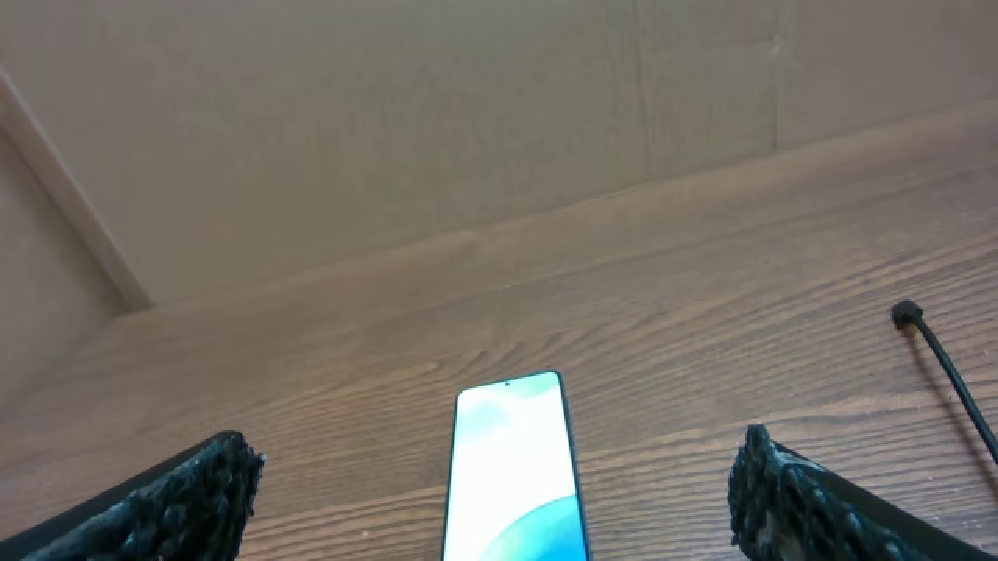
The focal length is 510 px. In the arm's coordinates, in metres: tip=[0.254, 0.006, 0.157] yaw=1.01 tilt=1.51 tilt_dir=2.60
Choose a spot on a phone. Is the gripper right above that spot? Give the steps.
Phone: pixel (515, 521)
Where the gripper would land: below the picture
Offset right in the picture ≈ -0.029 m
Offset up in the picture ≈ 0.100 m
Picture right, in the arm's axes = (cos(yaw), sin(yaw)) = (cos(1.01), sin(1.01)) = (0.532, 0.847)
Picture up, in the arm's axes = (-sin(yaw), cos(yaw)) = (-0.847, 0.532)
Move = offset right × picture right + offset up × picture up = -0.029 × (0.532, 0.847) + 0.100 × (-0.847, 0.532) = (-0.100, 0.029) m
New position = tip + move = (0.254, 0.006) + (-0.100, 0.029) = (0.154, 0.035) m
Length of the move = √((-0.100)² + 0.029²) = 0.104 m
Lined up (within 0.02 m)? 0.104 ≥ 0.02, so no
